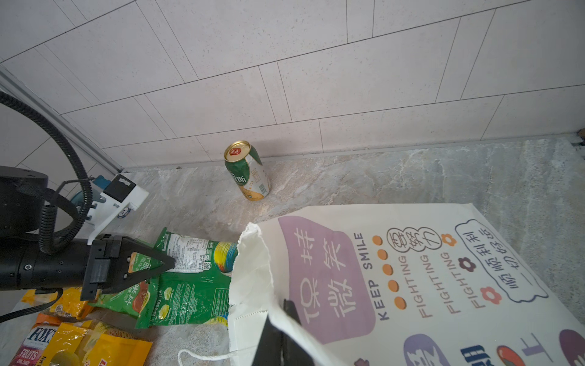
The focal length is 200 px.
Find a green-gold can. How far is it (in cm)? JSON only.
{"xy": [244, 166], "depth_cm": 37.7}
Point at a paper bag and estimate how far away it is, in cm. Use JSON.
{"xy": [409, 286], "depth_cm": 15.5}
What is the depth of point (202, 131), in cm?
54.1
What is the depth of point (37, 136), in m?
0.57
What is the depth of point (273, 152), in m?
0.55
